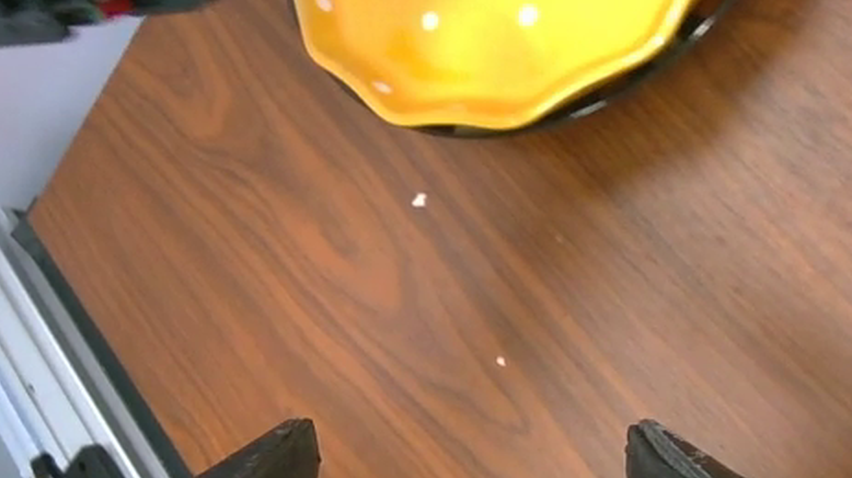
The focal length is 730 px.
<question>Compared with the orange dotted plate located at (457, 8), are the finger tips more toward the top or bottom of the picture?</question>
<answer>bottom</answer>
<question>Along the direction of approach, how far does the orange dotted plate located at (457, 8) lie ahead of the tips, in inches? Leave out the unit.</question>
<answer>7.6</answer>
